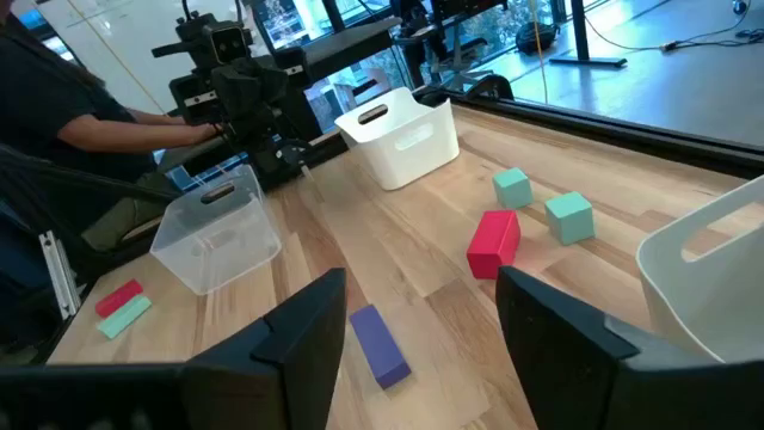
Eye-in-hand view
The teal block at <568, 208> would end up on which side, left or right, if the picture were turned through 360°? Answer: right
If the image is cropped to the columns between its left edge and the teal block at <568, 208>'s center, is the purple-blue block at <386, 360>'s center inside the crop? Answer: yes
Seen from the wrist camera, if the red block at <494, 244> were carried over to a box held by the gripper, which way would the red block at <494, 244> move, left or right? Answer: left
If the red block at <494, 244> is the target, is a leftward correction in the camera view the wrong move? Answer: yes
